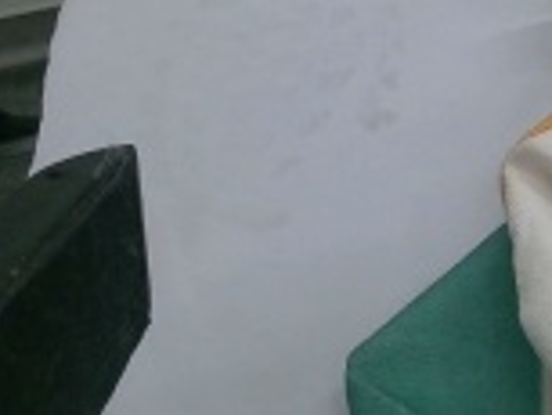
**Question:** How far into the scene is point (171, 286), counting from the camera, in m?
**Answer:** Roughly 0.23 m

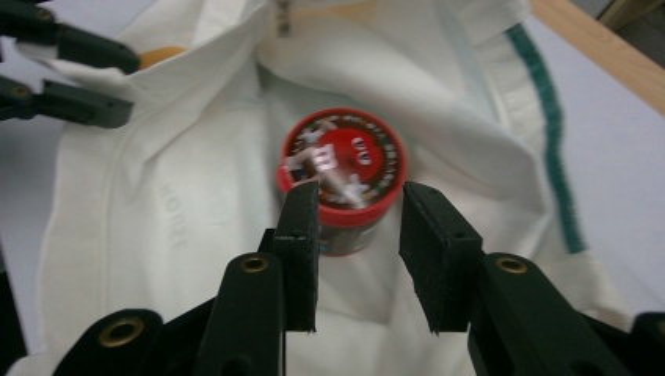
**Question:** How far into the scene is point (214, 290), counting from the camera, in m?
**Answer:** Roughly 0.20 m

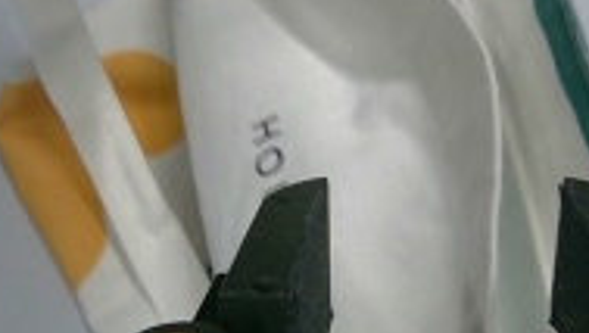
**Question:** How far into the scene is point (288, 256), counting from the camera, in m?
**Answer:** Roughly 0.08 m

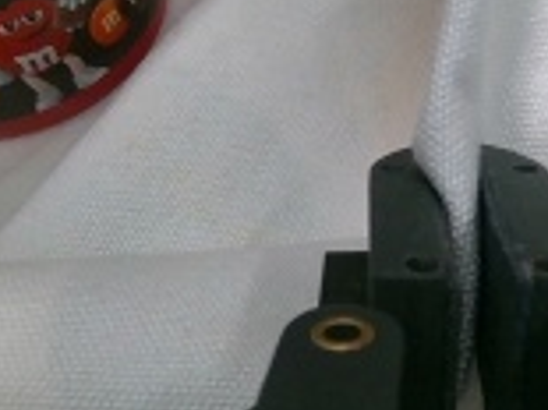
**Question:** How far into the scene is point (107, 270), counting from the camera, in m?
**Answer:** Roughly 0.10 m

